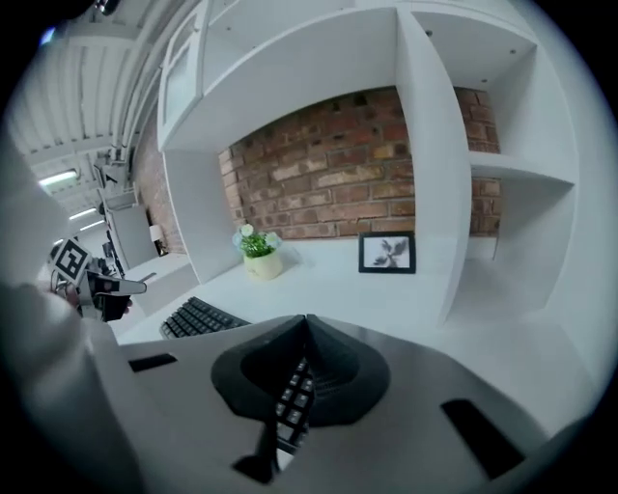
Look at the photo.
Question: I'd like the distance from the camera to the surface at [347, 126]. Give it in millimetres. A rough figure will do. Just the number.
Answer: 368

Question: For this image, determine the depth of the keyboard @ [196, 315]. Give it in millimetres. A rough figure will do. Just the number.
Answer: 269

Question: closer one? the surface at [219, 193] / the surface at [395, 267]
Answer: surface at [395, 267]

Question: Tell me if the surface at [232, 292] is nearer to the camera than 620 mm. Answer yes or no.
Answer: yes

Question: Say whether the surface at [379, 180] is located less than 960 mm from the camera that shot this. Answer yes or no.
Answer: yes

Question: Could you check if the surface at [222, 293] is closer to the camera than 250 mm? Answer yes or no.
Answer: no

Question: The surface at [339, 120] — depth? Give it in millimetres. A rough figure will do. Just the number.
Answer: 366

